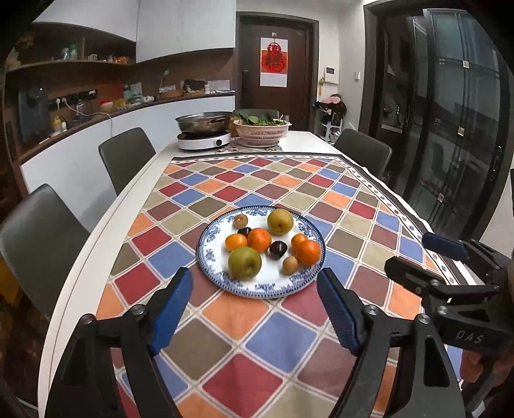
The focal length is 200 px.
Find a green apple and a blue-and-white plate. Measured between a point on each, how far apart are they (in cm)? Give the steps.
Green apple: at (245, 261), depth ≈ 26.4 cm
Blue-and-white plate: at (270, 283), depth ≈ 27.2 cm
Difference across the image ≈ 4.9 cm
Depth difference = 27.2 − 26.4 = 0.8 cm
Total distance = √(difference across the image² + depth difference²) = √(4.9² + 0.8²) = 5.0 cm
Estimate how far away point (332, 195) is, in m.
0.501
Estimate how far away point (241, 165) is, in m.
0.658
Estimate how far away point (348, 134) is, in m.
0.872
